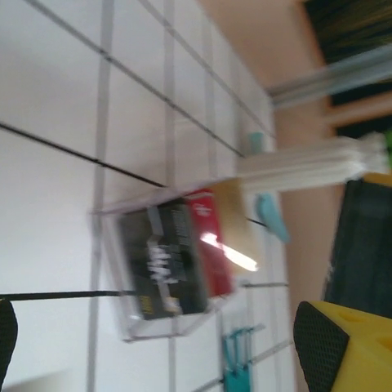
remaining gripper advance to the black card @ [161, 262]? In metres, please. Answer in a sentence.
The forward distance from the fingertips along the gripper's pointing direction to the black card @ [161, 262] is 0.128 m.
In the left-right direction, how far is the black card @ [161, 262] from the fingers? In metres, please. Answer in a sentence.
Laterally, the black card @ [161, 262] lies away from the gripper tips by 0.006 m to the right.
